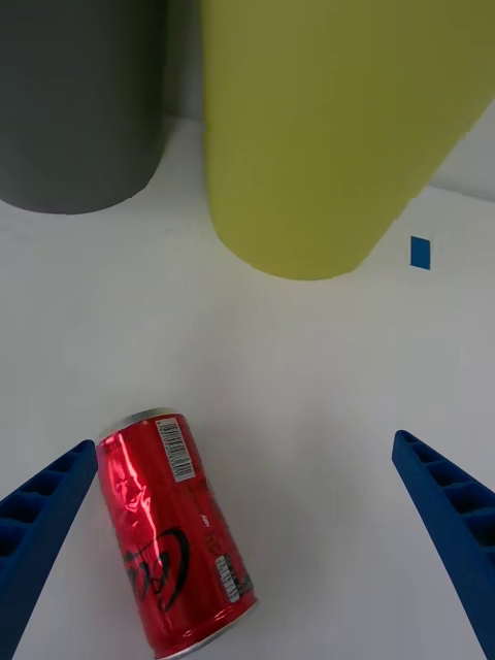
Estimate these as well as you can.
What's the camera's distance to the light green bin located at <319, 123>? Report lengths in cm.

20.6 cm.

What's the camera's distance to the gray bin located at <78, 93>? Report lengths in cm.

24.1 cm.

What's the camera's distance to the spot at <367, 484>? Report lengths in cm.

25.7 cm.

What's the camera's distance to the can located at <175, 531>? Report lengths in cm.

18.1 cm.

